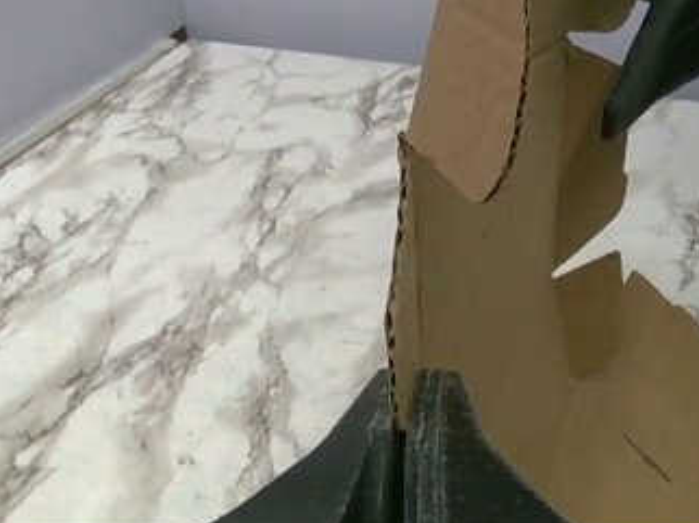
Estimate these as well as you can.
The distance from the camera to point 663,72 is 11in.
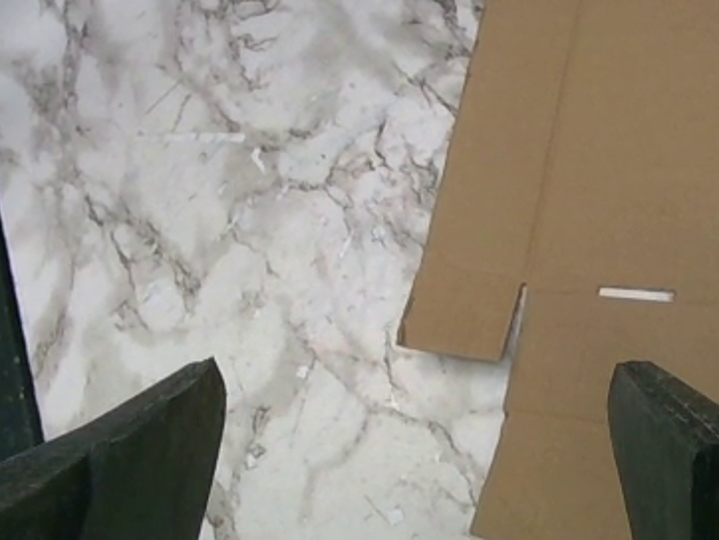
The distance from the camera to point 364,16 is 17in.
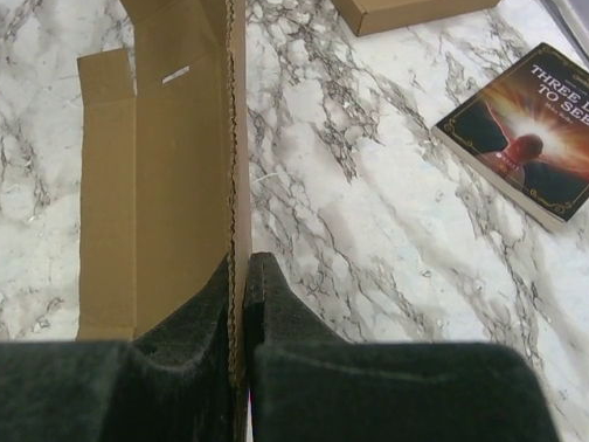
The distance from the camera to point 199,34 is 12in.
